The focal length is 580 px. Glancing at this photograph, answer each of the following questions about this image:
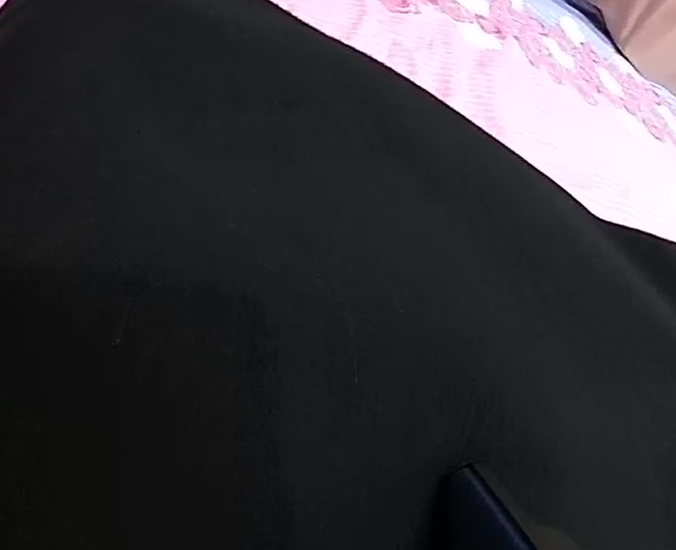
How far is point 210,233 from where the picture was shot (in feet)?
0.366

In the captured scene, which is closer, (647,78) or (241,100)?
(241,100)

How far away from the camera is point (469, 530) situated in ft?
0.341

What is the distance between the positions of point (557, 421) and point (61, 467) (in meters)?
0.119

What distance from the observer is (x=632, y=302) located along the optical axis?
18.2 cm

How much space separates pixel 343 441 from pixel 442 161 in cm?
9.4

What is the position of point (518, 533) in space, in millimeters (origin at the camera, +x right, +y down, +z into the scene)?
(34, 44, 91)

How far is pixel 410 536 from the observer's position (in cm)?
10.7

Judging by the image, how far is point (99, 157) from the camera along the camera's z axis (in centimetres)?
10.4

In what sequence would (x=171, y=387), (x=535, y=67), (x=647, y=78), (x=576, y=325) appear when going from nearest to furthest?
(x=171, y=387) → (x=576, y=325) → (x=535, y=67) → (x=647, y=78)

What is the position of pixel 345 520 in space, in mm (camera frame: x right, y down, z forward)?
(3, 45, 102)

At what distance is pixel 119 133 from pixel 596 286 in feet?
0.494

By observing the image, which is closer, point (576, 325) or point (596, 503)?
point (596, 503)

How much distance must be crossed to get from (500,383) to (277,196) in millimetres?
70

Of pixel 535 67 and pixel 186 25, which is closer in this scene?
pixel 186 25

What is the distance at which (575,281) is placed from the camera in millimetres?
174

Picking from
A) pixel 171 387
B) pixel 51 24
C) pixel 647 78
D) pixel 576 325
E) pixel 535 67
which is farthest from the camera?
pixel 647 78

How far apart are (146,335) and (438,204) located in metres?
0.093

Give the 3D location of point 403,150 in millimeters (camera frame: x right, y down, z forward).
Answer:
(19, -35, 161)

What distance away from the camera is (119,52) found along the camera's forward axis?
0.120 metres

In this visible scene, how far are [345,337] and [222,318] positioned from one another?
2.7cm

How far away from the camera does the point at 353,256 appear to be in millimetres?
131

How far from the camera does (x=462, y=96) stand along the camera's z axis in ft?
1.008
